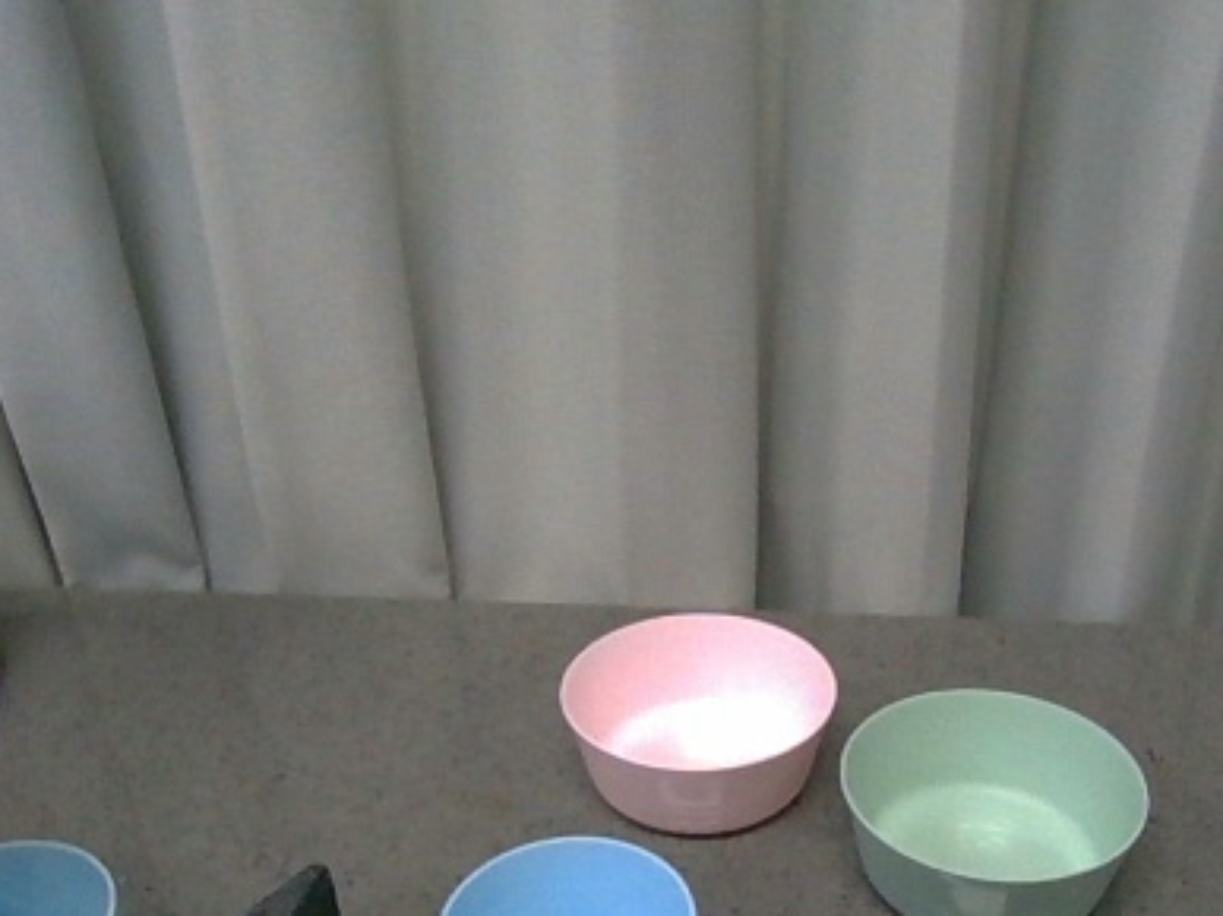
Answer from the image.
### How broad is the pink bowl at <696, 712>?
Around 113 mm, I'd say.

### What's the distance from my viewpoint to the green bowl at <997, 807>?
I'd estimate 545 mm.

